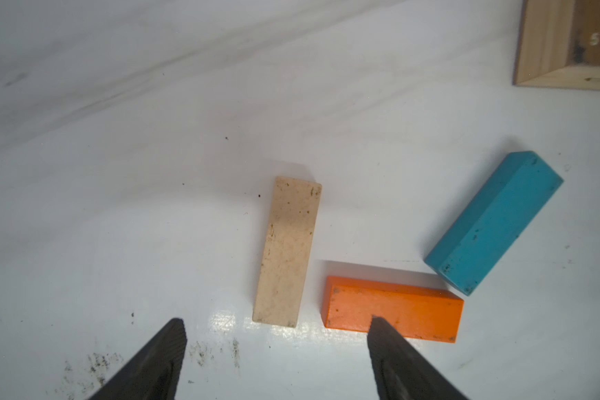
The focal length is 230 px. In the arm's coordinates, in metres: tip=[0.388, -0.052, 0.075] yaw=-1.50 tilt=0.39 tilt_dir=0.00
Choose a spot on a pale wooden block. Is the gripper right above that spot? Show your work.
Pale wooden block: pixel (286, 251)
Going straight down, the gripper lands at: (275, 279)
Error right in the image ≈ 0.007 m
Error up in the image ≈ 0.017 m
Image right, in the arm's axes = (cos(yaw), sin(yaw)) = (cos(-1.50), sin(-1.50)) = (0.071, -0.997)
Image up, in the arm's axes = (-sin(yaw), cos(yaw)) = (0.997, 0.071)
Move = error right × image right + error up × image up = 0.007 × (0.071, -0.997) + 0.017 × (0.997, 0.071) = (0.017, -0.006) m
New position = tip + move = (0.388, -0.052) + (0.017, -0.006) = (0.405, -0.058) m
Length of the move = √(0.017² + (-0.006)²) = 0.018 m
Lined up (within 0.02 m)? 0.018 < 0.02, so yes
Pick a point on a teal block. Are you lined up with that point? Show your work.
Teal block: pixel (494, 222)
Going straight down, the gripper lands at: (275, 279)
Error right in the image ≈ 0.139 m
Error up in the image ≈ 0.032 m
Image right, in the arm's axes = (cos(yaw), sin(yaw)) = (cos(-1.50), sin(-1.50)) = (0.071, -0.997)
Image up, in the arm's axes = (-sin(yaw), cos(yaw)) = (0.997, 0.071)
Move = error right × image right + error up × image up = 0.139 × (0.071, -0.997) + 0.032 × (0.997, 0.071) = (0.042, -0.136) m
New position = tip + move = (0.388, -0.052) + (0.042, -0.136) = (0.430, -0.188) m
Length of the move = √(0.042² + (-0.136)²) = 0.142 m
Lined up (within 0.02 m)? 0.142 ≥ 0.02, so no
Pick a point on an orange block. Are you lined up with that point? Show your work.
Orange block: pixel (393, 309)
Going straight down, the gripper lands at: (275, 279)
Error right in the image ≈ 0.077 m
Error up in the image ≈ -0.020 m
Image right, in the arm's axes = (cos(yaw), sin(yaw)) = (cos(-1.50), sin(-1.50)) = (0.071, -0.997)
Image up, in the arm's axes = (-sin(yaw), cos(yaw)) = (0.997, 0.071)
Move = error right × image right + error up × image up = 0.077 × (0.071, -0.997) + (-0.020) × (0.997, 0.071) = (-0.014, -0.078) m
New position = tip + move = (0.388, -0.052) + (-0.014, -0.078) = (0.374, -0.130) m
Length of the move = √((-0.014)² + (-0.078)²) = 0.079 m
Lined up (within 0.02 m)? 0.079 ≥ 0.02, so no
